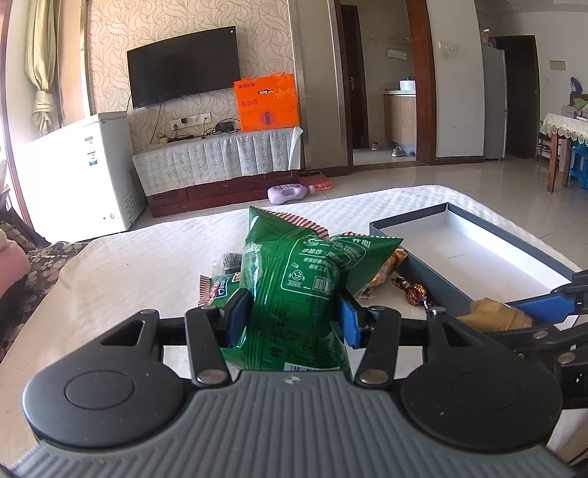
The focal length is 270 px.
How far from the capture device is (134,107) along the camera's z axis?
1.842 m

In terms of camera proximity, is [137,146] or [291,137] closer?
[291,137]

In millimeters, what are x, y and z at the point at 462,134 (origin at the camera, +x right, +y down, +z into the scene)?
(1940, -1096, 2587)

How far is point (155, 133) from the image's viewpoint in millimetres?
2035

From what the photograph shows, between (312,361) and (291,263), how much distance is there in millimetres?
53

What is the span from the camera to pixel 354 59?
3194mm

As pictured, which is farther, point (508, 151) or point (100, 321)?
point (508, 151)

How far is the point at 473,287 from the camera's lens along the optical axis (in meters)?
0.286

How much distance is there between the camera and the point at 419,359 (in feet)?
0.715

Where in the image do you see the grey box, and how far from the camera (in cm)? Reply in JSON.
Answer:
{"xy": [412, 265], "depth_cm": 31.0}

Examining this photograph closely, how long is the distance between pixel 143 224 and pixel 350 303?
2.058 metres

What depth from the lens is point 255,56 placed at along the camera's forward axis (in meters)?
1.944

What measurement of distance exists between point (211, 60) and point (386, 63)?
2664 millimetres

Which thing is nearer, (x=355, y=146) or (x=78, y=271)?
(x=78, y=271)

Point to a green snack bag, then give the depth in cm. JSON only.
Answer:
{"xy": [298, 279], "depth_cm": 14.0}

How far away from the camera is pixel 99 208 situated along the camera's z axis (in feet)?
5.209

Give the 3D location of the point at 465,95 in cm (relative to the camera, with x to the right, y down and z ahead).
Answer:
(194.2, -152.2, 238.9)

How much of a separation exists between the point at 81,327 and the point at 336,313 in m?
0.362

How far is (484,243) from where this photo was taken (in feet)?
1.187
